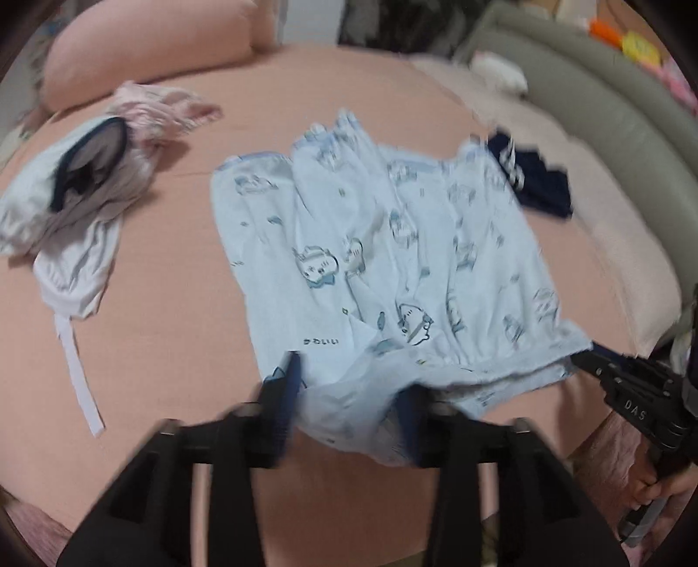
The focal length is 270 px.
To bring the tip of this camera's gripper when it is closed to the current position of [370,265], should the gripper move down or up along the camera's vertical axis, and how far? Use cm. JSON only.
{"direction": "up", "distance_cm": 5.3}

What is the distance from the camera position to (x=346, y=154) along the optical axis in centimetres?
28.2

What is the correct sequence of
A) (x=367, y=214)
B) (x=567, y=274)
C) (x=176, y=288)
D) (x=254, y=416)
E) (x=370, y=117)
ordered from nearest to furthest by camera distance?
(x=254, y=416)
(x=176, y=288)
(x=367, y=214)
(x=567, y=274)
(x=370, y=117)

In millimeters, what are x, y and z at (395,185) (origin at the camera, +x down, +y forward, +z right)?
(-111, 271, 55)

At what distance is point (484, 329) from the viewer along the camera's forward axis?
19.4 centimetres

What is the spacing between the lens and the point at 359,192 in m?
0.252

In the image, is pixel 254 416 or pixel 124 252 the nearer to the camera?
pixel 254 416

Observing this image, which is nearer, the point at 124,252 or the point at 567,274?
the point at 124,252

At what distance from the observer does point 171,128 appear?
0.232 m

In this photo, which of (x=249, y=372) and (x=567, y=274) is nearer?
(x=249, y=372)

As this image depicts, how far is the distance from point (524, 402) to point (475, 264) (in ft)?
0.447

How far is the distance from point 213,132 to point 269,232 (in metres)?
0.226

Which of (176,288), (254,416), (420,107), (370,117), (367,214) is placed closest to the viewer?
(254,416)

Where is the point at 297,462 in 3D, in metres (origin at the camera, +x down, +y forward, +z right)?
(0.104, 0.135, -0.028)

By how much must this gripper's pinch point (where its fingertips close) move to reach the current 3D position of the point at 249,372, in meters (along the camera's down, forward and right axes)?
(0.018, 0.026, -0.059)

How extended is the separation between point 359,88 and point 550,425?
65.9 centimetres

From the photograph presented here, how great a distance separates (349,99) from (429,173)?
10.24 inches

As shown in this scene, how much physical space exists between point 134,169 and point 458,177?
0.393 m

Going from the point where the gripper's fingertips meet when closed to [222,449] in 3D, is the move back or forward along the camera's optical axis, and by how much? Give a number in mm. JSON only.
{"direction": "back", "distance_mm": 75}

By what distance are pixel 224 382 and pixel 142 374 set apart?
0.063m

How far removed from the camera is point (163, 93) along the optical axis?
0.259 m

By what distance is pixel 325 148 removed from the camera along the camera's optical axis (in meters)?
0.283

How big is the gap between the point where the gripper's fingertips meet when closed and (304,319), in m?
0.054

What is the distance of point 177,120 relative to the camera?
0.284m

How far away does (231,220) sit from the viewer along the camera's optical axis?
0.215m

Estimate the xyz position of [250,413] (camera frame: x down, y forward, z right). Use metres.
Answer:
(0.038, 0.072, -0.029)

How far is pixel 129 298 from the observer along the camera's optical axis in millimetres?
162
